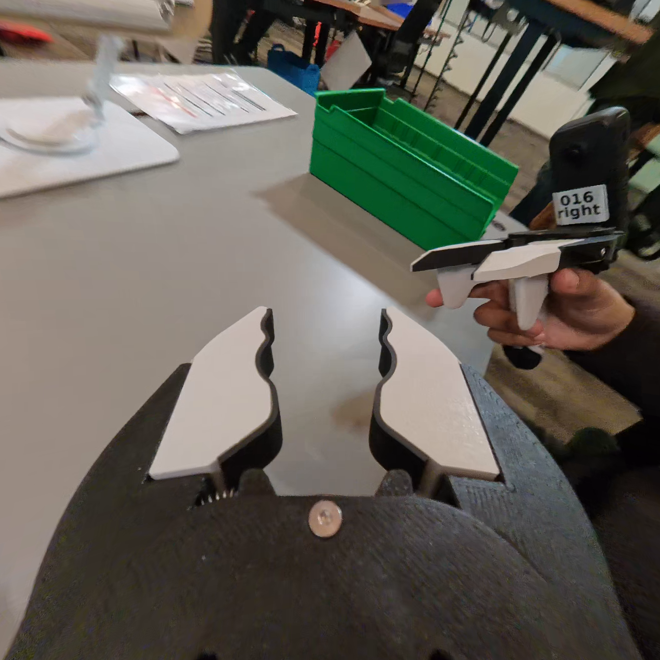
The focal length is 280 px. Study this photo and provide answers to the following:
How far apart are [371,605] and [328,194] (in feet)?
1.536

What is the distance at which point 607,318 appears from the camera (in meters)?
0.240

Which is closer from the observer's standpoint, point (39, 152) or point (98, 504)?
point (98, 504)

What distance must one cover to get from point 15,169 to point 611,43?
191.2cm

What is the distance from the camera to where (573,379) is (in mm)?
1462

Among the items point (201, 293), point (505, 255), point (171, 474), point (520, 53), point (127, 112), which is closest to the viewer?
point (171, 474)

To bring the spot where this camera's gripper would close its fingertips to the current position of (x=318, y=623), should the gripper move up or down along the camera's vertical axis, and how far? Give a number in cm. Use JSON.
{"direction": "down", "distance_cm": 5.1}

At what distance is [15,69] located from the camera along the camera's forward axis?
1.239ft

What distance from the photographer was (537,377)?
139.1 centimetres

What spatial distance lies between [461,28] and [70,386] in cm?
397.8

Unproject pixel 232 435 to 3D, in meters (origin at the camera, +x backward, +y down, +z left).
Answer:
(-0.069, 0.026, 0.024)

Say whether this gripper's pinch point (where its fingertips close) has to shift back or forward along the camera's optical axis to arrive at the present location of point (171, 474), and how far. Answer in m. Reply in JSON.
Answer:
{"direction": "back", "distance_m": 0.083}

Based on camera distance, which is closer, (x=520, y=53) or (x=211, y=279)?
(x=211, y=279)

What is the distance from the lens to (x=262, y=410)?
75mm

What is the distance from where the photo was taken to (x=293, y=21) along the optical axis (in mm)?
4372

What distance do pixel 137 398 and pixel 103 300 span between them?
0.095 metres

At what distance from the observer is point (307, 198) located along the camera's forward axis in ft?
1.341

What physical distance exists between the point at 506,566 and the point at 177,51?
2.878 m

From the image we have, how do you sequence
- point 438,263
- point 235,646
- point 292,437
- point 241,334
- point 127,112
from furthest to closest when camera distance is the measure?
point 127,112 > point 438,263 > point 292,437 > point 241,334 > point 235,646

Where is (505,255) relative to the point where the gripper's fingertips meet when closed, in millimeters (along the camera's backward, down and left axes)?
(-38, -39, -116)

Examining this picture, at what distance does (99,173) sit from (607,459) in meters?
0.639

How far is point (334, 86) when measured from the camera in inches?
107.63

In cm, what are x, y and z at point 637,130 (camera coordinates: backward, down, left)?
(-128.1, -92.2, -142.4)

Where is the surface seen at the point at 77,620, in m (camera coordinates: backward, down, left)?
(-0.040, 0.042, 0.036)

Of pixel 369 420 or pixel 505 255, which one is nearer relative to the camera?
pixel 505 255

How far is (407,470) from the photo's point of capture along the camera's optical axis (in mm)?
68

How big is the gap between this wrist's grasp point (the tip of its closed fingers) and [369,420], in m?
0.132
